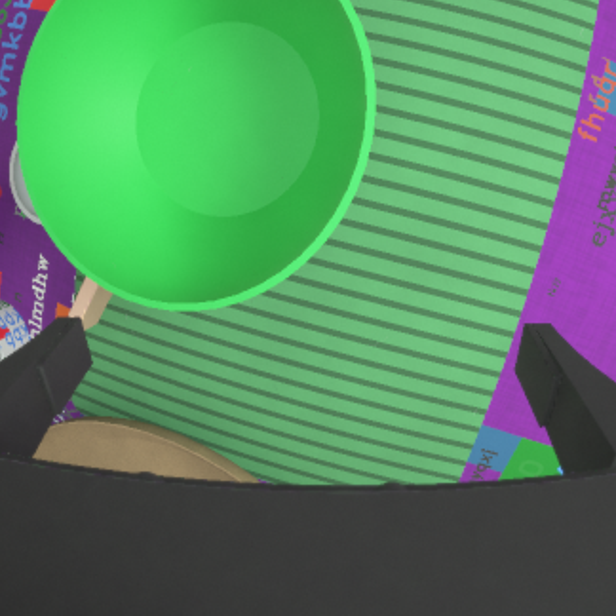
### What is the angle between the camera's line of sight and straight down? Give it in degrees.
21

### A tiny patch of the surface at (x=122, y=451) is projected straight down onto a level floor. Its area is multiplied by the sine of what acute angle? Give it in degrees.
90

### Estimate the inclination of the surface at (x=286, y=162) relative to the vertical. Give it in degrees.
90

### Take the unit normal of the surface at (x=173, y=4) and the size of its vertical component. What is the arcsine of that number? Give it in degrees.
34

